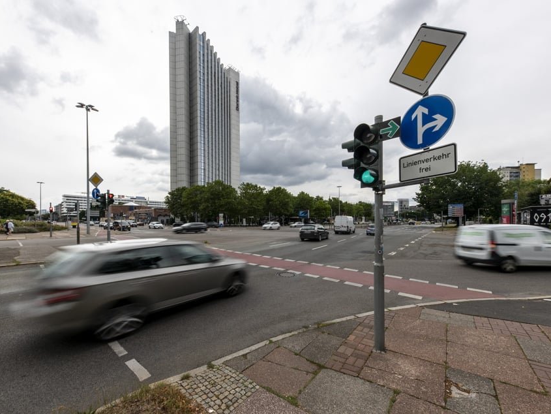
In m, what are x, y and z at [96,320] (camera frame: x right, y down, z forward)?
(-2.73, 1.74, 3.71)

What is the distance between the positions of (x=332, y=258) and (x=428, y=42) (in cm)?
1041

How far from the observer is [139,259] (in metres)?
4.35

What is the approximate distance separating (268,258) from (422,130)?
976 cm

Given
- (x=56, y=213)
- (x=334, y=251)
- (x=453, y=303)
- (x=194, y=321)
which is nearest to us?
(x=194, y=321)

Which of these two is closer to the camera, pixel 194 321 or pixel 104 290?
pixel 104 290

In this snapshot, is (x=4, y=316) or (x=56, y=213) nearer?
(x=4, y=316)

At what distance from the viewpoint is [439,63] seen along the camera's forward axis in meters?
2.69

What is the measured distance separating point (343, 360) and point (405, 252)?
1363 centimetres

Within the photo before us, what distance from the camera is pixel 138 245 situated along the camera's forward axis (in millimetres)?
4580

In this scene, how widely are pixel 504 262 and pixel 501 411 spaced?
846 cm

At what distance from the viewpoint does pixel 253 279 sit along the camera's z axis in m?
7.79

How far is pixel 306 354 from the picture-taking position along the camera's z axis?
3340mm

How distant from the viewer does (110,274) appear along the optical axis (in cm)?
389

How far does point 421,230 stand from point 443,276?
44580mm

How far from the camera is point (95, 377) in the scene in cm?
294

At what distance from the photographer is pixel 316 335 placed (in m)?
3.91

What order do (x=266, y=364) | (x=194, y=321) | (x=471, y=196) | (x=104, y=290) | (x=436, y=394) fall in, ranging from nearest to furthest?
1. (x=436, y=394)
2. (x=266, y=364)
3. (x=104, y=290)
4. (x=194, y=321)
5. (x=471, y=196)

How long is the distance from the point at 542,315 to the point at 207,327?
6.46 meters

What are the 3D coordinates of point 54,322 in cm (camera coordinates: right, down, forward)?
(-314, 164, 345)

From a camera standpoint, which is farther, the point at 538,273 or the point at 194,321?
the point at 538,273

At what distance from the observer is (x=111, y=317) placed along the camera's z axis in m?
3.88

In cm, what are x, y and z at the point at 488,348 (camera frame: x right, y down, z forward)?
(306, 204, 346)
